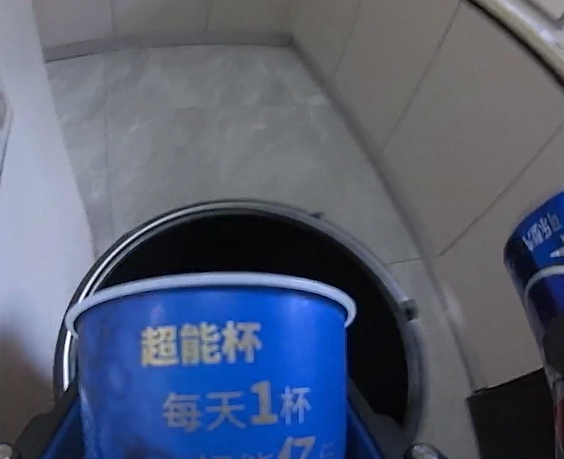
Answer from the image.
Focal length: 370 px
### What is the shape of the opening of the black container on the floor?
The opening of the black container is round.

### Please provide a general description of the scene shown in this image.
A blue item with a white rim and gold and pale Chinese lettering is held in the foreground, above a dark, open container. The container stands on a grey tiled floor between light-coloured walls. Part of another blue item with pale markings is visible at the right edge.

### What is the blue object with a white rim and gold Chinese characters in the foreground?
A paper cup

### Checking: how far is pixel (294, 127) from my camera right now? Give it in centimetres. Number only.
141.5

### Work out how far the round black trash bin at (387, 308) is from the camera's viewpoint. Give it in centimetres. Number only.
25.9

### How far does pixel (15, 36) lie from the point of view of this shot? Give it in centimetres. Number only.
32.3

### How far from the camera would you say the blue paper cup at (212, 409) is? Give it in centimetres. Number only.
6.4

